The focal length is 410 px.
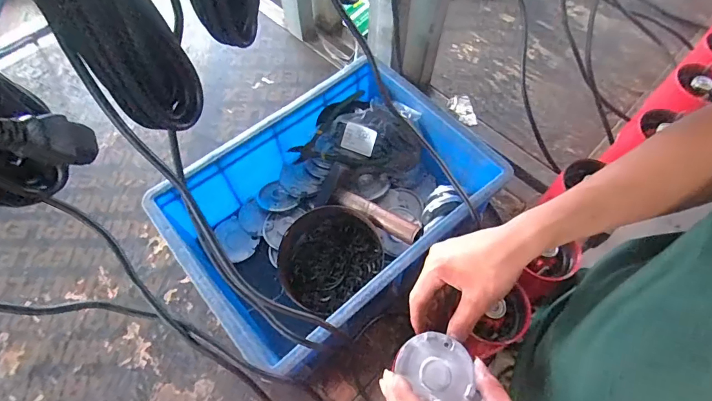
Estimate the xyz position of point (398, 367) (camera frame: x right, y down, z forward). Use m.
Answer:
(0.042, 0.161, 0.394)

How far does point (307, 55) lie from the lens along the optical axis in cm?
85.8

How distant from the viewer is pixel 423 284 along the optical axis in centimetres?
41.6

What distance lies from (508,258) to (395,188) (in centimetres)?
30.0

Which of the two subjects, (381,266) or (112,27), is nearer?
(112,27)

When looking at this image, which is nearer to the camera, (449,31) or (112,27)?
(112,27)

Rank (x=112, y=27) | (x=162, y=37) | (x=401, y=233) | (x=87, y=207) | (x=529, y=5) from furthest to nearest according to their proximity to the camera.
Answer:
(x=529, y=5)
(x=87, y=207)
(x=401, y=233)
(x=162, y=37)
(x=112, y=27)

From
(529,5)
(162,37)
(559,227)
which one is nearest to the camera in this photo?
(162,37)

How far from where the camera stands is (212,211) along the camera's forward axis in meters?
0.652

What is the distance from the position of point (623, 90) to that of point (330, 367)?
0.768m

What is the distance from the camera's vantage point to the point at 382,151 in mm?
632

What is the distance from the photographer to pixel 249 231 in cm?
64.8

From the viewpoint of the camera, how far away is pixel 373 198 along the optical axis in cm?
63.6

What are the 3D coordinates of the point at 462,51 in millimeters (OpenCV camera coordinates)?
(225, -315, 861)

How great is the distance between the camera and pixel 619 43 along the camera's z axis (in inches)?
34.43

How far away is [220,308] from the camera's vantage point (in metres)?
0.457

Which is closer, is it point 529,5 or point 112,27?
point 112,27

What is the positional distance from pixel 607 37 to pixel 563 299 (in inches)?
28.97

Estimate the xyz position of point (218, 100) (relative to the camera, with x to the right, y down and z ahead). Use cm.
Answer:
(-27.0, -19.5, 79.5)

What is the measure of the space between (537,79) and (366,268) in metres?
0.549

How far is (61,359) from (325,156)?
0.472 metres

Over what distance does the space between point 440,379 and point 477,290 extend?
92 millimetres

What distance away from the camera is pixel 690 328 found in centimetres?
27.1
